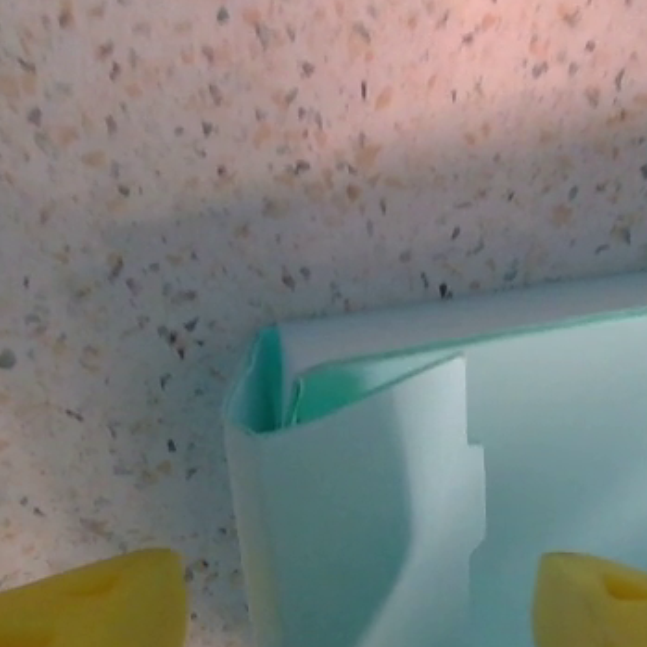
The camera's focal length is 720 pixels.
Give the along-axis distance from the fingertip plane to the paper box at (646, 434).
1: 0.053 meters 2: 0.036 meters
1: 0.053 meters
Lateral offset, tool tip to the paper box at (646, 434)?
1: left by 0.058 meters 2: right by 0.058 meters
2: right by 0.058 meters
